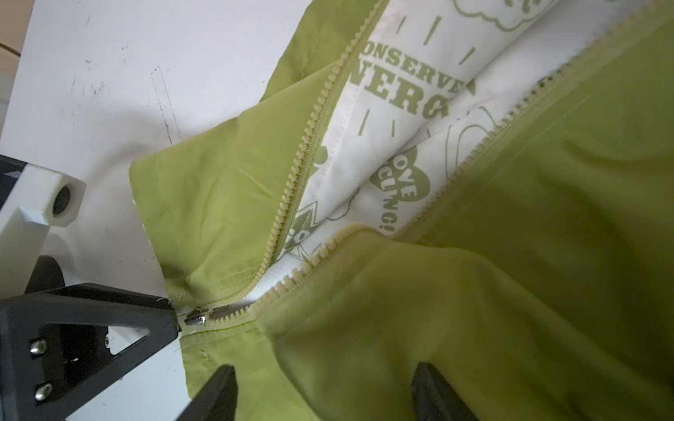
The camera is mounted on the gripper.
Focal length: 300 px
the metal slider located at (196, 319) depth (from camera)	199 millimetres.
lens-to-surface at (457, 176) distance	148 millimetres.
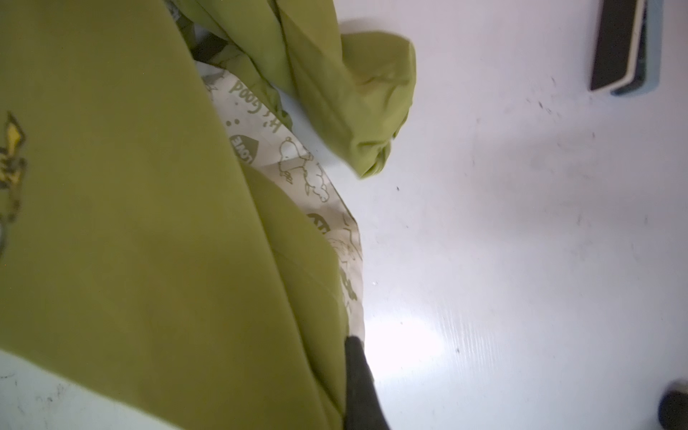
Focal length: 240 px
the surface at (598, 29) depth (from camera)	332 millimetres.
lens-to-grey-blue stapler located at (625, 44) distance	297 millimetres.
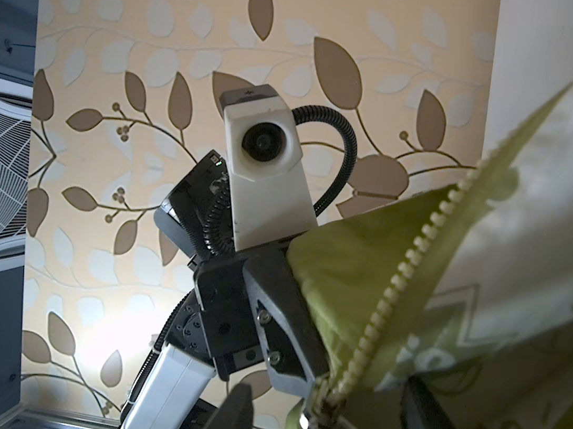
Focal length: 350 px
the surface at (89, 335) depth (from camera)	856 millimetres.
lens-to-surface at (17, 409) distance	898 millimetres.
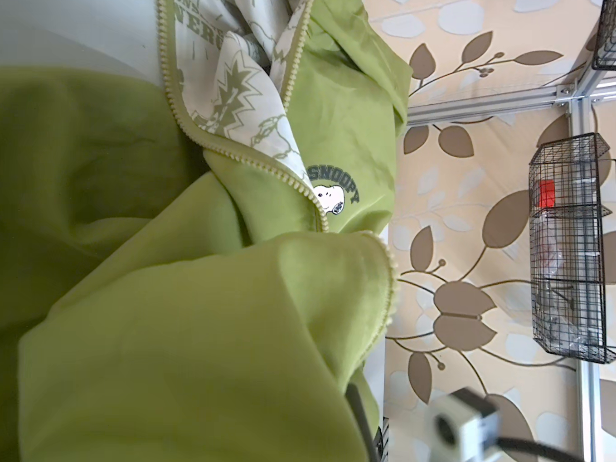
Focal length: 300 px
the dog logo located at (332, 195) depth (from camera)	279 millimetres.
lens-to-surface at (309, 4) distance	207 millimetres.
